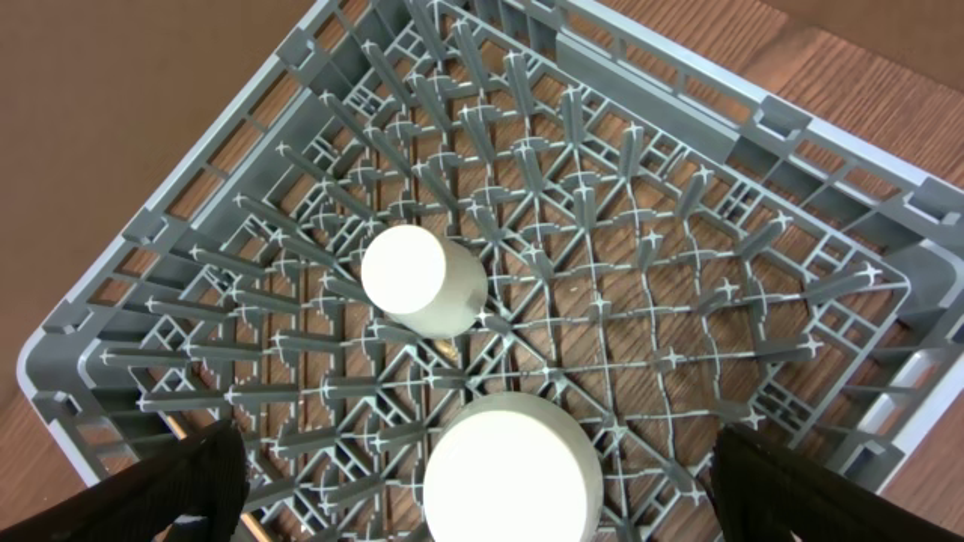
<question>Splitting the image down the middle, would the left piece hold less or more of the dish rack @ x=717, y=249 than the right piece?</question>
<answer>less</answer>
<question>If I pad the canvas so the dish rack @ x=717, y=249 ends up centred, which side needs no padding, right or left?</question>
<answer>left</answer>
